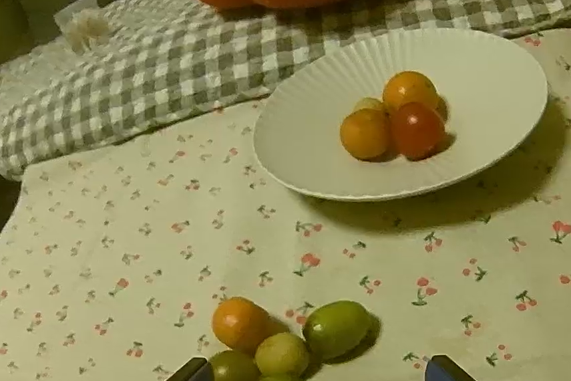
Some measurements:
The span of the small orange fruit @ (x=240, y=323) from edge to edge is 3 centimetres.
The distance from the white plate @ (x=492, y=85) to the green oval fruit @ (x=236, y=374) is 26 centimetres.
Between the green oval fruit @ (x=236, y=374) and the white plate, the more distant from the lens is the white plate.
